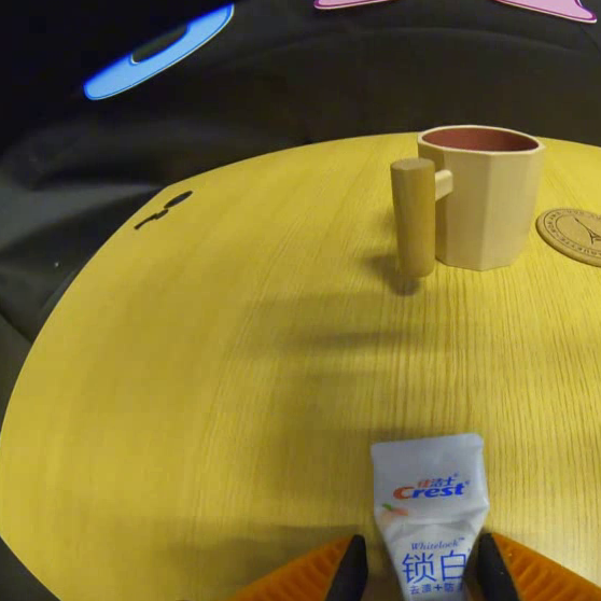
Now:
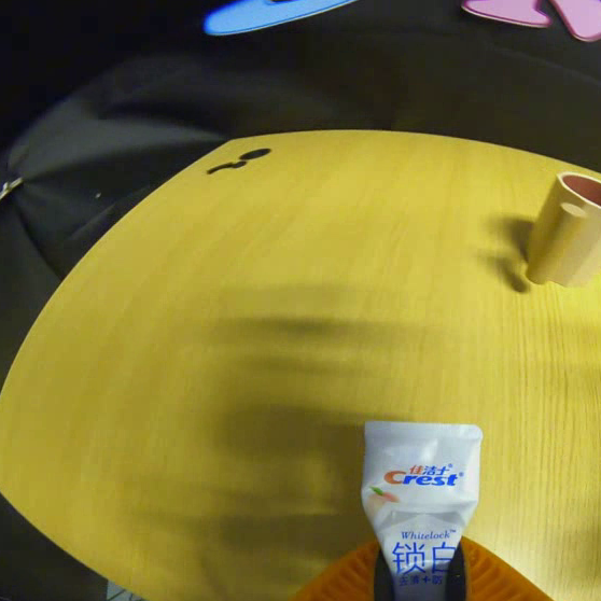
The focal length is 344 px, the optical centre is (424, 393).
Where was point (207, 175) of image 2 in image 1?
[136, 229]
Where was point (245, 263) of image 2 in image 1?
[145, 318]
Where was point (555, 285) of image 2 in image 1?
[461, 272]
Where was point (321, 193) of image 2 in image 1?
[221, 227]
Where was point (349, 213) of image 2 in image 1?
[239, 243]
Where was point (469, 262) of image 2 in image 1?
[351, 266]
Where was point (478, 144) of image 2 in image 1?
[401, 136]
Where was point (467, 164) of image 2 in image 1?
[382, 158]
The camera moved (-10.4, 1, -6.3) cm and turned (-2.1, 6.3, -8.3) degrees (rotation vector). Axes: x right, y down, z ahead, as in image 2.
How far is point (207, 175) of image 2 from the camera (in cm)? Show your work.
Same point in image 1: (136, 229)
Lens distortion: too large to triangulate
Depth by eye ≈ 34.5 cm
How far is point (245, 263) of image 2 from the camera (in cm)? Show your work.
Same point in image 1: (145, 318)
Lens distortion: too large to triangulate
Depth by eye ≈ 26.6 cm
